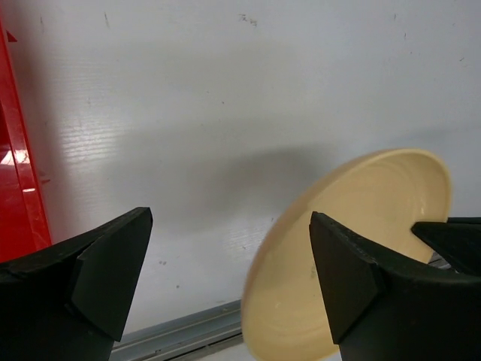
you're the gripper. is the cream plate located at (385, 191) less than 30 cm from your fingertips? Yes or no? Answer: Yes
